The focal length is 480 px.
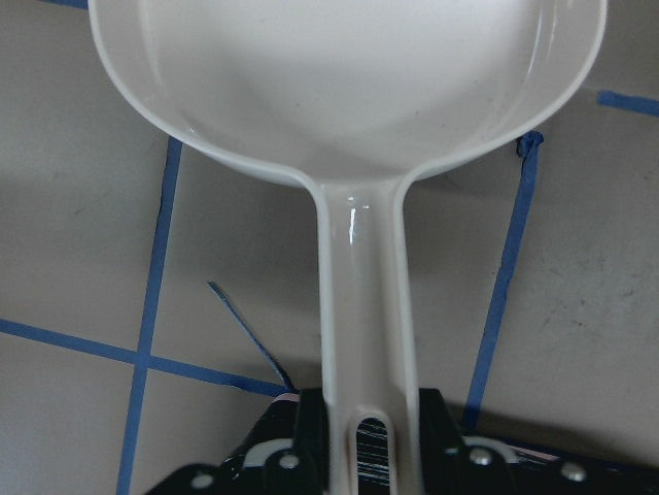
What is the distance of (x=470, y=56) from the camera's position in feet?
0.729

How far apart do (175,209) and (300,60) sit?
0.522 feet

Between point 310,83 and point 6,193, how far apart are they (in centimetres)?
25.9

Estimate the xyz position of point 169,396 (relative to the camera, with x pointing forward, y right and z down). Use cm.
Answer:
(35.1, -12.0, 10.8)

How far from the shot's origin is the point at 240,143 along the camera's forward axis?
0.709 feet

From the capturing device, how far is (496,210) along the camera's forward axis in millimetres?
318

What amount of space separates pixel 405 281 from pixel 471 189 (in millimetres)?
183

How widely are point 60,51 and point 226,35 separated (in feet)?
0.598

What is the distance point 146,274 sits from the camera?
343 millimetres

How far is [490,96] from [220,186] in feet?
0.622

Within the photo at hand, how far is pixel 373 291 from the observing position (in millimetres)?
161

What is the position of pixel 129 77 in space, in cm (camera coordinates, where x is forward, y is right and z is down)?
(19.1, -8.1, -6.8)

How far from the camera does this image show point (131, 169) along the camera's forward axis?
336 millimetres

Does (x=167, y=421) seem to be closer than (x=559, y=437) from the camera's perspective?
No

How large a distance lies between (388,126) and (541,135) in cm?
13.7

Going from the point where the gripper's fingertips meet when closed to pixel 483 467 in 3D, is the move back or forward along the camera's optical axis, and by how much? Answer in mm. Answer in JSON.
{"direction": "back", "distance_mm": 52}

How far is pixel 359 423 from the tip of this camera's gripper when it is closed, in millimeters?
7

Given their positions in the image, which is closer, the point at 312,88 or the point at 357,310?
the point at 357,310

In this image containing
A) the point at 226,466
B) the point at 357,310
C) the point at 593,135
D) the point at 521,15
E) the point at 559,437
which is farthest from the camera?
the point at 559,437

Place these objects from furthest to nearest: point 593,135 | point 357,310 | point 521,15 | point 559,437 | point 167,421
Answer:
point 167,421
point 559,437
point 593,135
point 521,15
point 357,310

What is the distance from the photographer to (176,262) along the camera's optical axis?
1.116ft

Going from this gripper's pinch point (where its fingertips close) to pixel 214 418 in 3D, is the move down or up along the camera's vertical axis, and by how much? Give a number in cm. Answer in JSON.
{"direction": "down", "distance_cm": 6.6}

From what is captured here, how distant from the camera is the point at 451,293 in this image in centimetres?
32.6

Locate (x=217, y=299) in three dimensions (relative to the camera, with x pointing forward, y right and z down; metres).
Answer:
(0.341, -0.082, 0.036)

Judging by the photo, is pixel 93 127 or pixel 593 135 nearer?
pixel 593 135

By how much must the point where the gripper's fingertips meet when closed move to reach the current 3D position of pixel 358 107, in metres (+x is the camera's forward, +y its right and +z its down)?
(0.066, 0.000, -0.124)

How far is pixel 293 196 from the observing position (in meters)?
0.328
